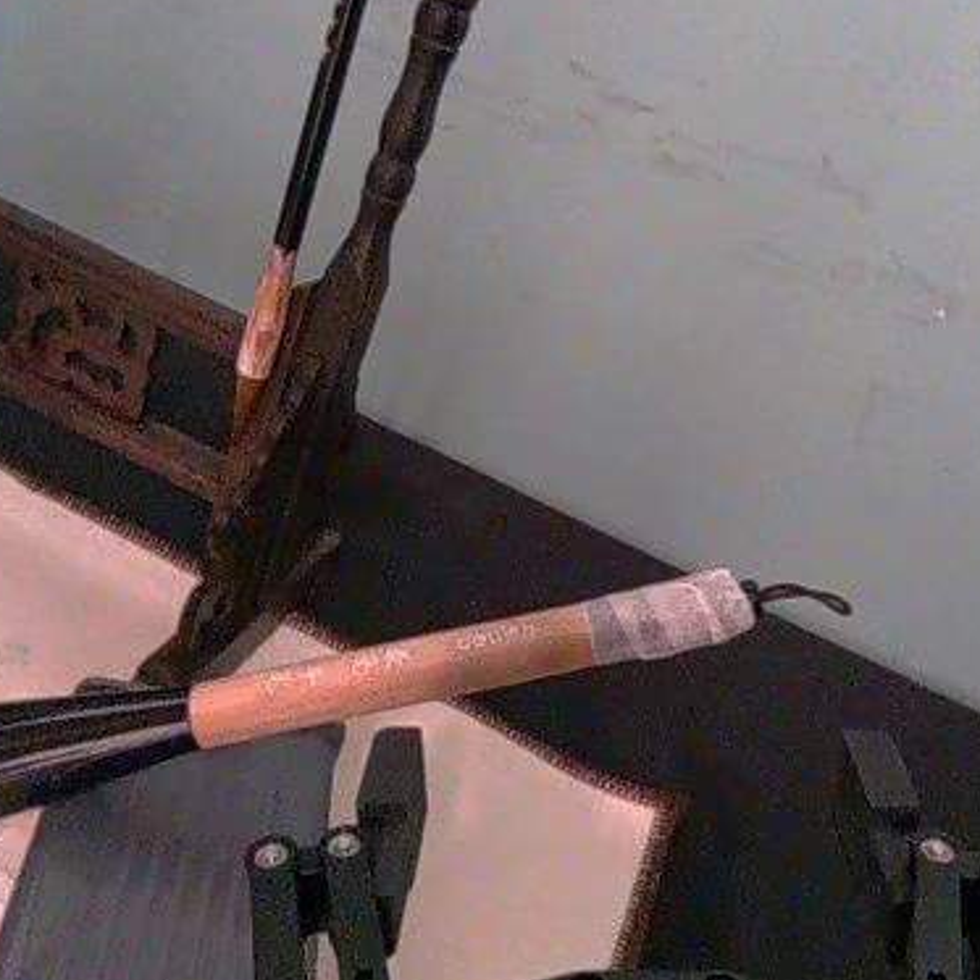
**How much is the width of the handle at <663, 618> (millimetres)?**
Approximately 13 mm.

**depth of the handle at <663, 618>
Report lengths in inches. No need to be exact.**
The handle at <663, 618> sits about 8 in away.

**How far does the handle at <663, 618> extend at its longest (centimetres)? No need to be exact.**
About 11 cm, I think.

